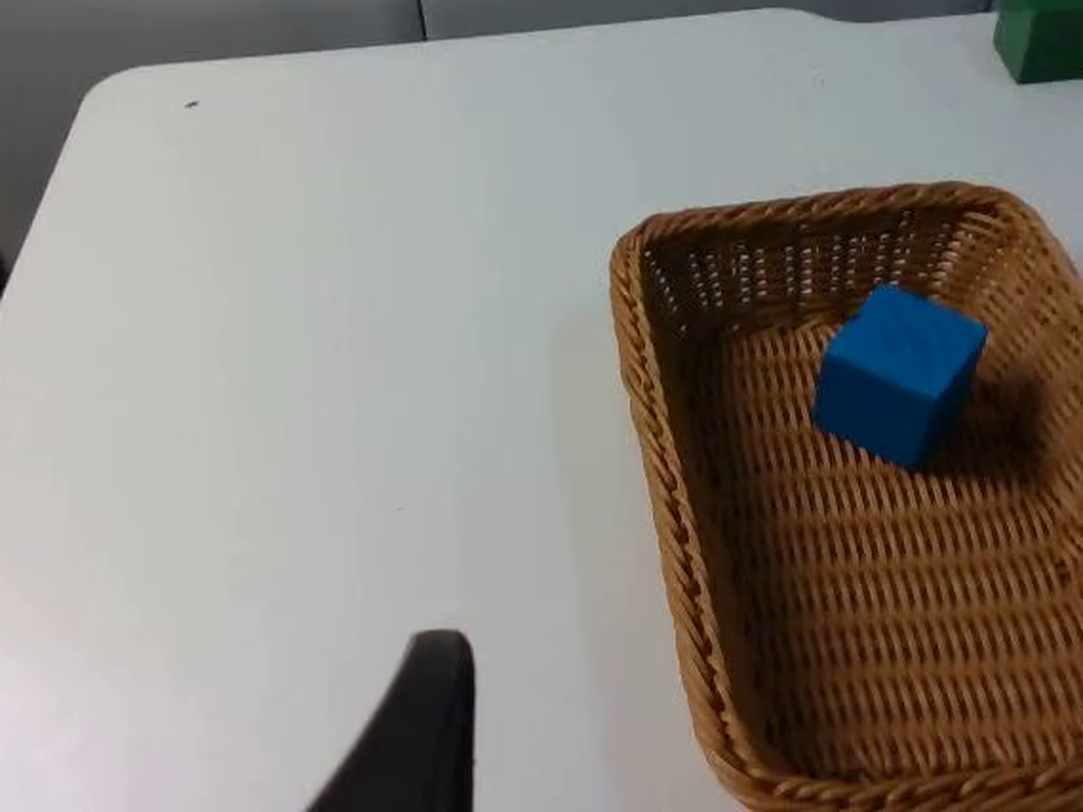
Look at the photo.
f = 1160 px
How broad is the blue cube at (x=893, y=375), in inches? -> roughly 2.5 in
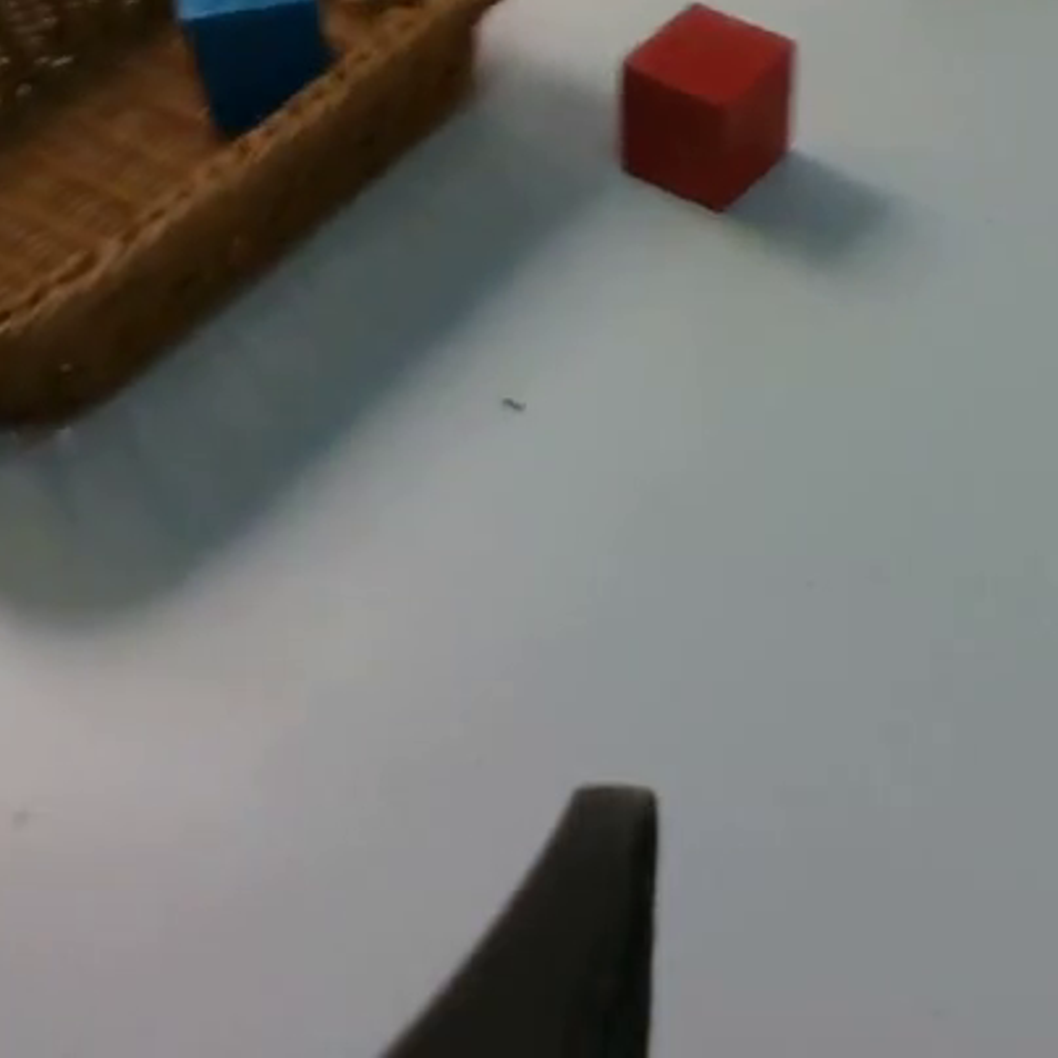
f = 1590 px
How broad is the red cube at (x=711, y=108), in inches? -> roughly 2.8 in
